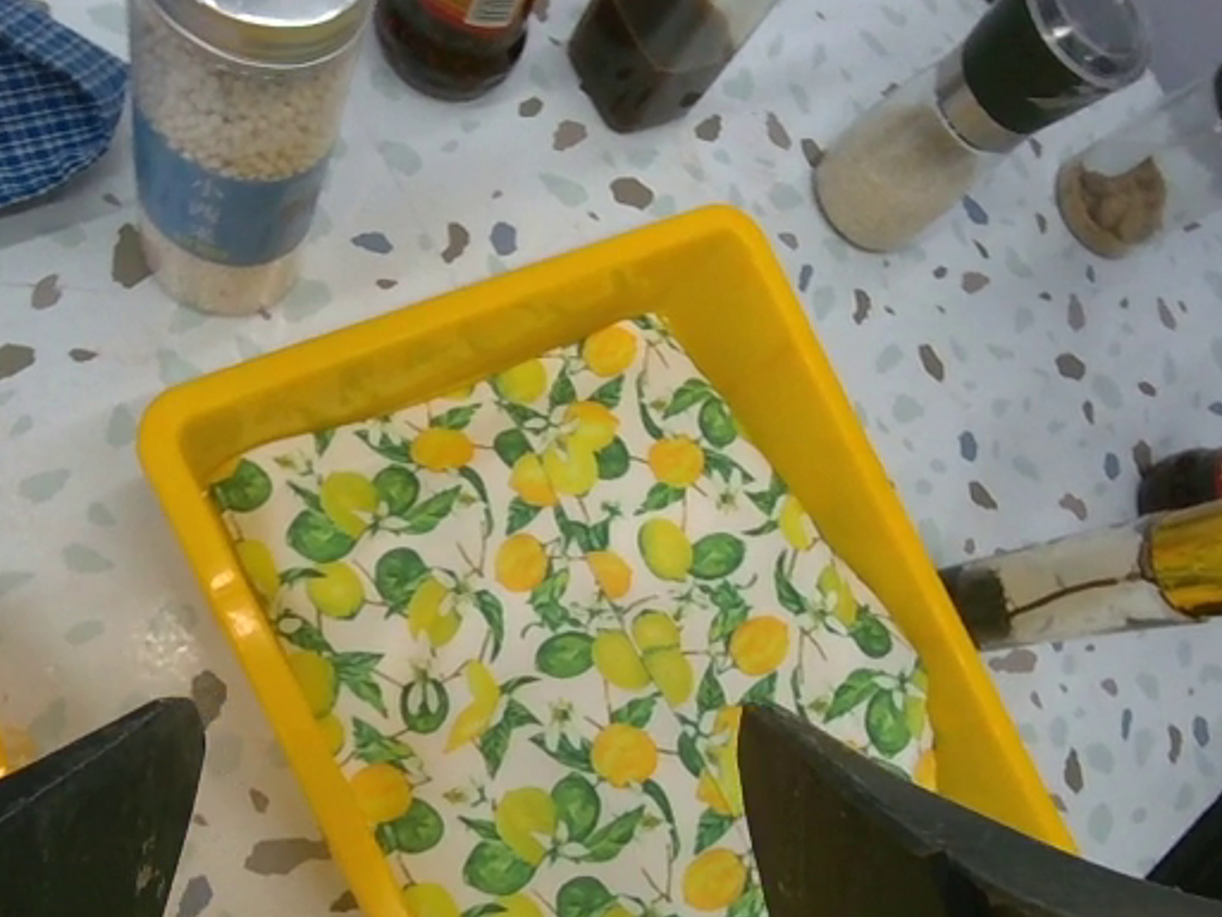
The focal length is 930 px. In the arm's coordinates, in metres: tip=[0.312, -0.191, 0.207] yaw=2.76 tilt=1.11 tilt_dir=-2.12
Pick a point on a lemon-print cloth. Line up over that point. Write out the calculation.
Lemon-print cloth: at (533, 581)
Where the gripper would land: (341, 754)
Offset right in the picture ≈ 0.073 m
Offset up in the picture ≈ 0.064 m
Picture right, in the arm's axes = (cos(yaw), sin(yaw)) = (cos(2.76), sin(2.76)) = (-0.928, 0.372)
Picture up, in the arm's axes = (-sin(yaw), cos(yaw)) = (-0.372, -0.928)
Move = offset right × picture right + offset up × picture up = 0.073 × (-0.928, 0.372) + 0.064 × (-0.372, -0.928) = (-0.092, -0.032) m
New position = tip + move = (0.312, -0.191) + (-0.092, -0.032) = (0.220, -0.223) m
Distance to move = √((-0.092)² + (-0.032)²) = 0.097 m
Lined up to begin with (within 0.02 m)? 0.097 ≥ 0.02, so no
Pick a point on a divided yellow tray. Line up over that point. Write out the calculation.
Divided yellow tray: at (702, 271)
Where the gripper would land: (341, 754)
Offset right in the picture ≈ 0.137 m
Offset up in the picture ≈ 0.190 m
Picture right, in the arm's axes = (cos(yaw), sin(yaw)) = (cos(2.76), sin(2.76)) = (-0.928, 0.372)
Picture up, in the arm's axes = (-sin(yaw), cos(yaw)) = (-0.372, -0.928)
Move = offset right × picture right + offset up × picture up = 0.137 × (-0.928, 0.372) + 0.190 × (-0.372, -0.928) = (-0.198, -0.125) m
New position = tip + move = (0.312, -0.191) + (-0.198, -0.125) = (0.114, -0.316) m
Distance to move = √((-0.198)² + (-0.125)²) = 0.234 m
Lined up to begin with (within 0.02 m)? 0.234 ≥ 0.02, so no
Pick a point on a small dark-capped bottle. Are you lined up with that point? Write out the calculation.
Small dark-capped bottle: at (452, 39)
Where the gripper would land: (341, 754)
Offset right in the picture ≈ 0.033 m
Offset up in the picture ≈ 0.274 m
Picture right, in the arm's axes = (cos(yaw), sin(yaw)) = (cos(2.76), sin(2.76)) = (-0.928, 0.372)
Picture up, in the arm's axes = (-sin(yaw), cos(yaw)) = (-0.372, -0.928)
Move = offset right × picture right + offset up × picture up = 0.033 × (-0.928, 0.372) + 0.274 × (-0.372, -0.928) = (-0.133, -0.242) m
New position = tip + move = (0.312, -0.191) + (-0.133, -0.242) = (0.179, -0.433) m
Distance to move = √((-0.133)² + (-0.242)²) = 0.276 m
Lined up (within 0.02 m)? 0.276 ≥ 0.02, so no
